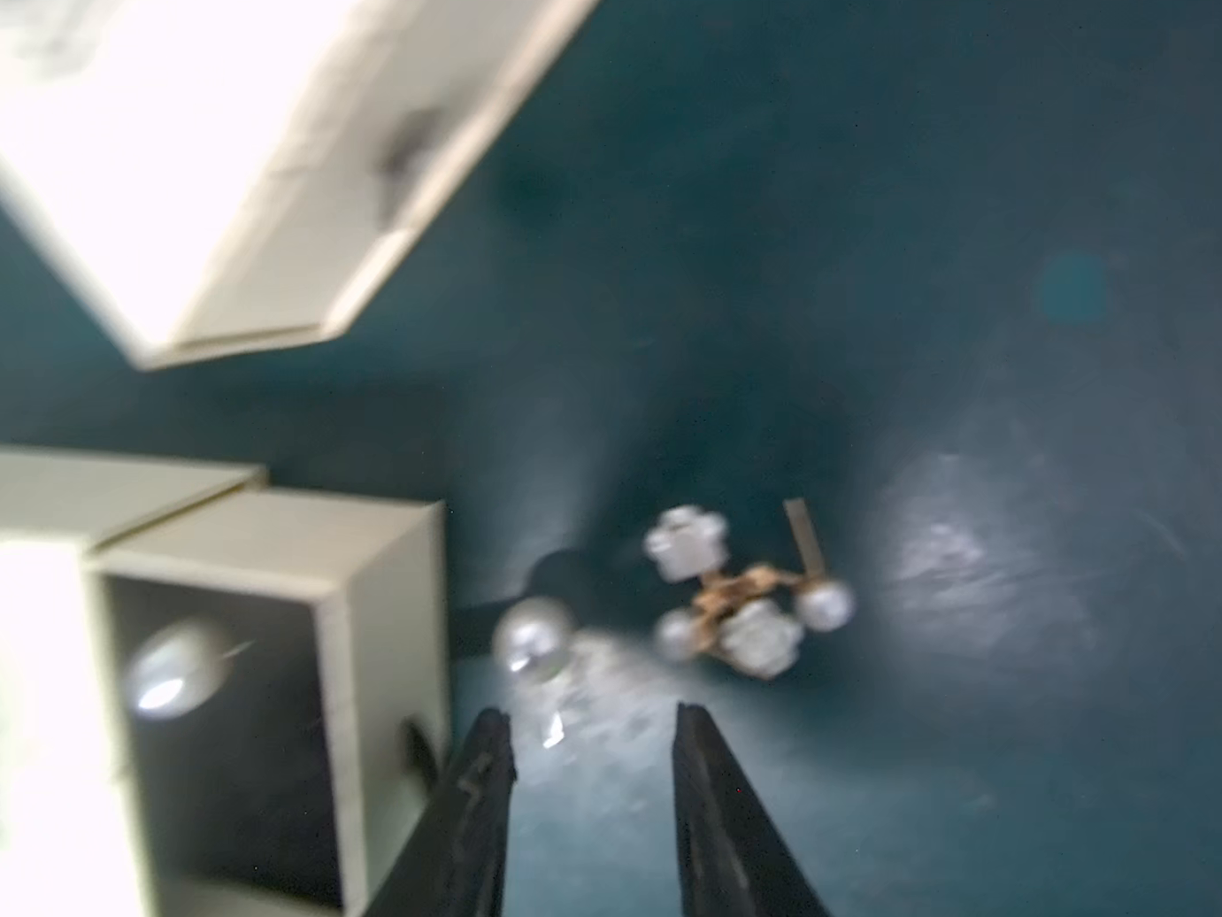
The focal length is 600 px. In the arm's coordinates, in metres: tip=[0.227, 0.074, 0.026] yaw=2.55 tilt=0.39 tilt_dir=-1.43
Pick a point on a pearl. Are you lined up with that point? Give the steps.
Pearl: at (536, 627)
Where the gripper would land: (597, 676)
Gap right in the picture ≈ -0.011 m
Gap up in the picture ≈ 0.009 m
Picture right, in the arm's axes = (cos(yaw), sin(yaw)) = (cos(2.55), sin(2.55)) = (-0.830, 0.558)
Picture up, in the arm's axes = (-sin(yaw), cos(yaw)) = (-0.558, -0.830)
Move = gap right × picture right + gap up × picture up = -0.011 × (-0.830, 0.558) + 0.009 × (-0.558, -0.830) = (0.004, -0.014) m
Target = tip + move = (0.227, 0.074) + (0.004, -0.014) = (0.231, 0.060) m
Length of the move = √(0.004² + (-0.014)²) = 0.015 m
Lined up (within 0.02 m)? 0.015 < 0.02, so yes
